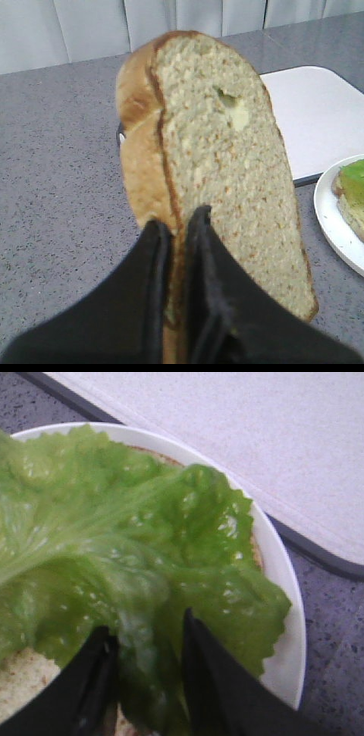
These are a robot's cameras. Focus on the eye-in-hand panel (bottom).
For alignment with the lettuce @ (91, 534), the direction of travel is left.
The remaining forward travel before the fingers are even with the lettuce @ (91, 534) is 1.2cm.
